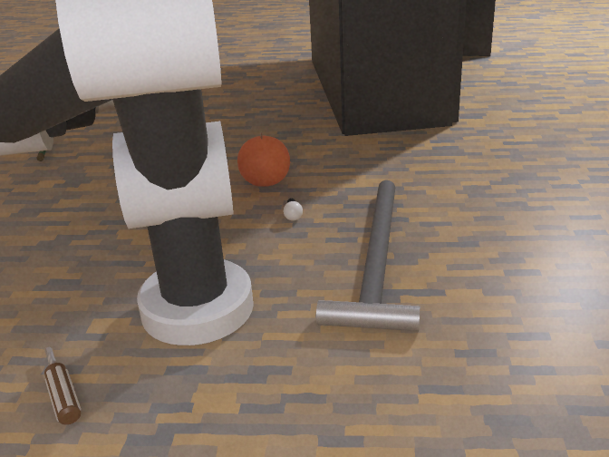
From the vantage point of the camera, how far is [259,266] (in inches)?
33.50

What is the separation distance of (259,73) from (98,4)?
105.9cm

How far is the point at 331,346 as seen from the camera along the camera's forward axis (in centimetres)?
71.3

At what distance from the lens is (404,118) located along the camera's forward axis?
1.18m

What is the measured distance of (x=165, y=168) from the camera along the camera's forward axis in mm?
614

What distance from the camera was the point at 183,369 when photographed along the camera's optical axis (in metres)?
0.70

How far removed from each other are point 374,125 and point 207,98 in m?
0.39

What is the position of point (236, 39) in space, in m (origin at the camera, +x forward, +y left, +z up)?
(1.759, 0.175, 0.489)

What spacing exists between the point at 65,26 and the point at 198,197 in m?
0.23

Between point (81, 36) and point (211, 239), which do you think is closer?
point (81, 36)

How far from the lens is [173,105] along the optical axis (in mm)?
546

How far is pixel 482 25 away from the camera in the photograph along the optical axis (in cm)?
149.6

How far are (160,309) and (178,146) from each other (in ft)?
0.70

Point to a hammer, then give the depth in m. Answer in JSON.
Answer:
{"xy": [372, 281], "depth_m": 0.766}

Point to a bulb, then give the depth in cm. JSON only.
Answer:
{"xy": [293, 209], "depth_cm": 92.6}

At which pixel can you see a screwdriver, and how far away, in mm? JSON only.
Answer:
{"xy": [61, 391], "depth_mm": 649}

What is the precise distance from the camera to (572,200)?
949 millimetres

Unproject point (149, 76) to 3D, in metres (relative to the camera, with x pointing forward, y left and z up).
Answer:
(0.492, 0.112, 0.110)

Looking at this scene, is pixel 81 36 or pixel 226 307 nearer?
pixel 81 36

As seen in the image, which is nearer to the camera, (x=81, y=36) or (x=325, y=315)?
(x=81, y=36)
